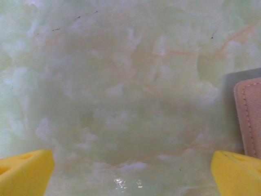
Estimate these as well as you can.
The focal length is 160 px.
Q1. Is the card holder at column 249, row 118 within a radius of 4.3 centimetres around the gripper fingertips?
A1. no

